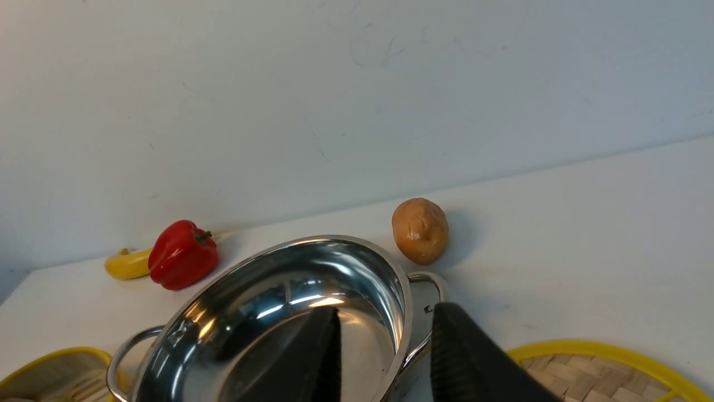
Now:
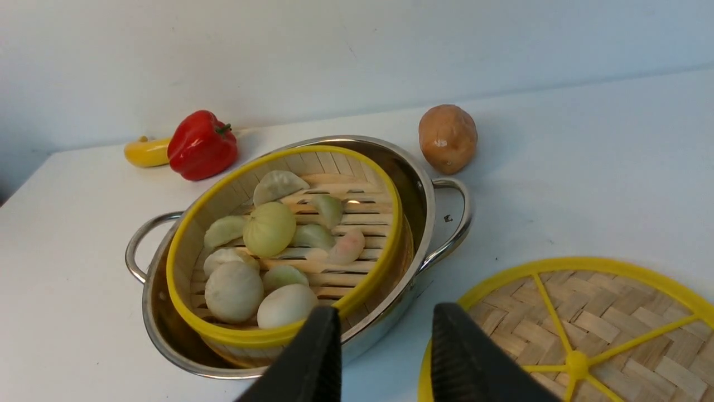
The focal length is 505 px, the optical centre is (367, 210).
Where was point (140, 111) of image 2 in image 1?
[120, 224]
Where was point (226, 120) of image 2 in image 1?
[206, 228]
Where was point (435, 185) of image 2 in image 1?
[410, 280]
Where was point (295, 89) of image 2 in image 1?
[271, 192]
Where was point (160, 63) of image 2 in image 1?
[139, 179]
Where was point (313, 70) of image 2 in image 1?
[287, 174]
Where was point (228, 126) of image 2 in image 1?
[208, 233]
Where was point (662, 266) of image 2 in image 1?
[635, 343]
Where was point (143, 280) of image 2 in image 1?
[124, 400]
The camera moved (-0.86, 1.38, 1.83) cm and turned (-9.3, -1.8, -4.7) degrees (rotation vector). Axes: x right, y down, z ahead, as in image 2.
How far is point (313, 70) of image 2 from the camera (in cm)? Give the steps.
In image 1: (287, 174)
Lens distortion: small
With the camera's turn undone = (287, 174) rotated by (9.3, 1.8, 4.7) degrees = (308, 84)
Disparity in y = 84 - 70 = 14 px
Pixels from centre = 84 - 210 = -126 px
Depth = (focal length × move down - pixels from centre × move ahead) / disparity = (505 × 1.38 - (-126) × 1.83) / 14 = (696.9 - (-230.58)) / 14 = 927.48 / 14 = 66.2 cm
